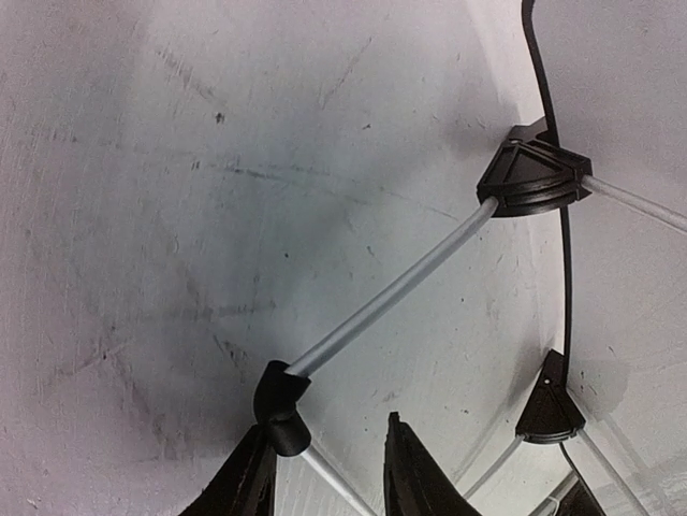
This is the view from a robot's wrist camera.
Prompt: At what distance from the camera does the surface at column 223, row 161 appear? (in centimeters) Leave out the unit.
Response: 8.2

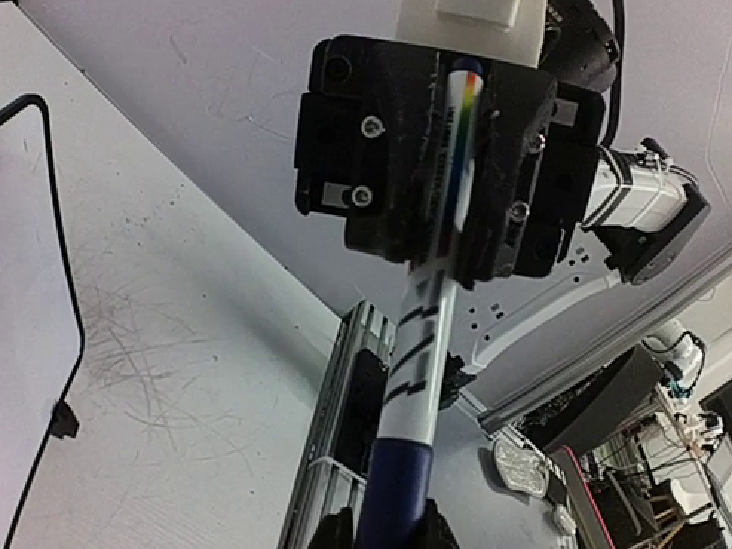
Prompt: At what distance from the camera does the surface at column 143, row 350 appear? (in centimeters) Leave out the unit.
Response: 43.3

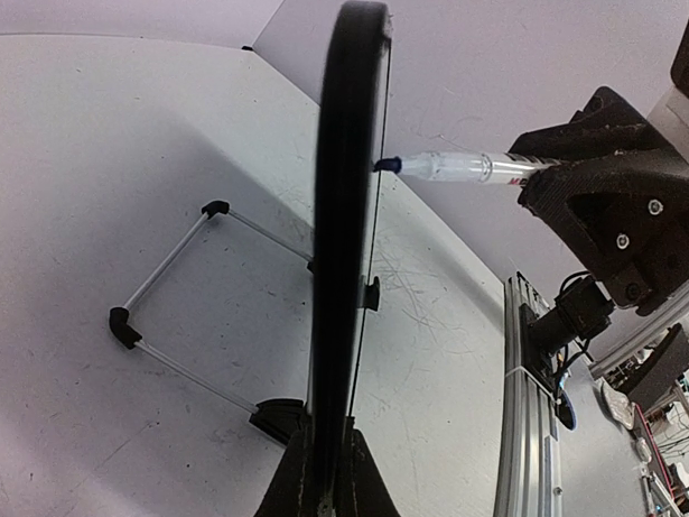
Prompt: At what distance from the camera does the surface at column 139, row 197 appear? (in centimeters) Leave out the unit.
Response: 26.8

